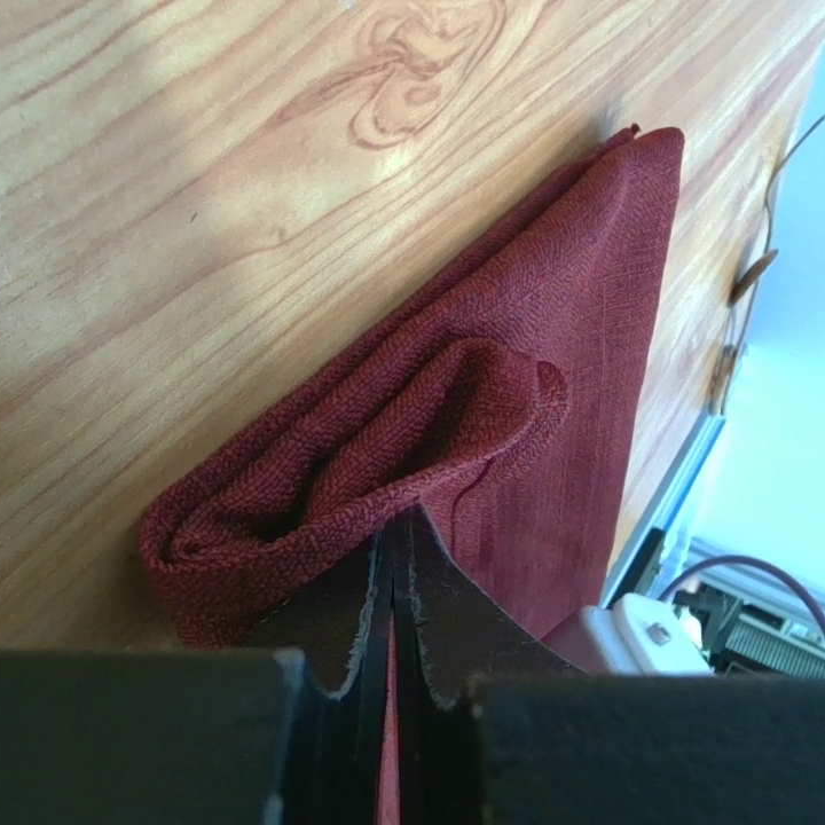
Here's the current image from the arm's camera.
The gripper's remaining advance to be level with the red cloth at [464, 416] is 1 centimetre.
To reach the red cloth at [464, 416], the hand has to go right.
